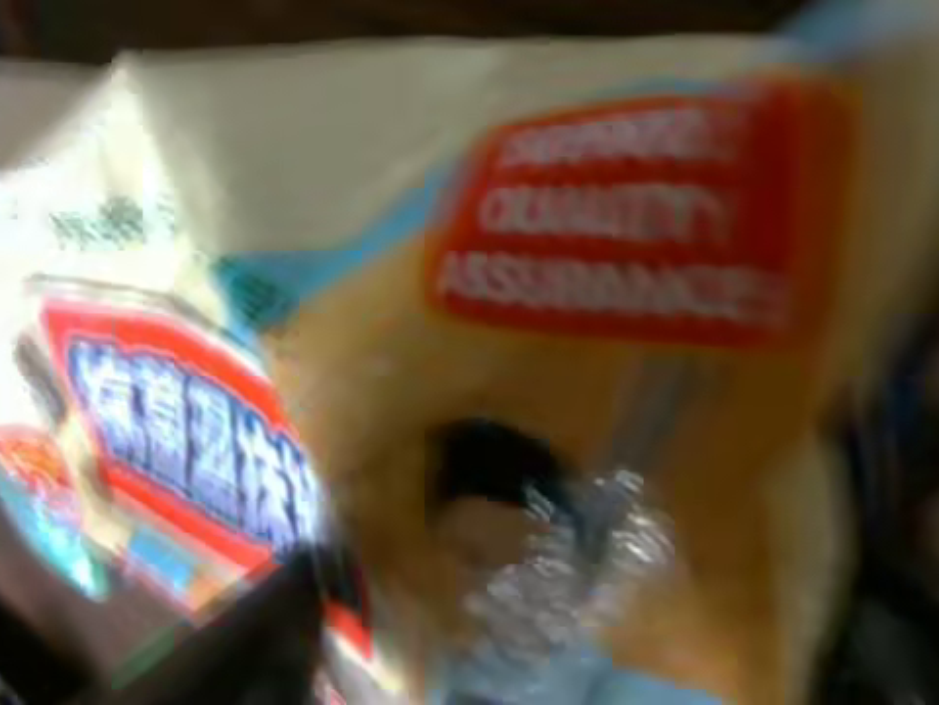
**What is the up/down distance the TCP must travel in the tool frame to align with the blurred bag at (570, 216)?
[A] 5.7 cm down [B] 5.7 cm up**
B

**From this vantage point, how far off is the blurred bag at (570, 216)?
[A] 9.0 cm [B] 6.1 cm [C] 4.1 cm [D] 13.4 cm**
B

